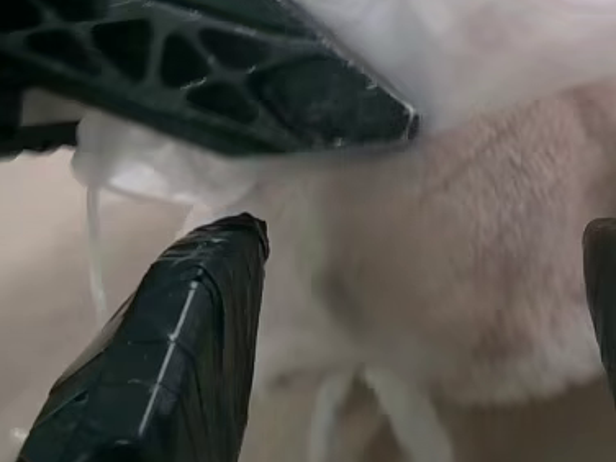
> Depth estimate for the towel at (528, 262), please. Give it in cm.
10.5 centimetres, roughly.
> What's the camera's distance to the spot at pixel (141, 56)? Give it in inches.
That's 3.8 inches.
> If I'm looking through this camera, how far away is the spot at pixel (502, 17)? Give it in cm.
Roughly 8.6 centimetres from the viewpoint.
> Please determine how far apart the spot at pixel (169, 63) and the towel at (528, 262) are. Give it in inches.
About 2.6 inches.
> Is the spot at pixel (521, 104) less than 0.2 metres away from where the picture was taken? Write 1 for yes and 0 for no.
1
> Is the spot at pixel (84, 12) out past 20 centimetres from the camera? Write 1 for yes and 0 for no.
0
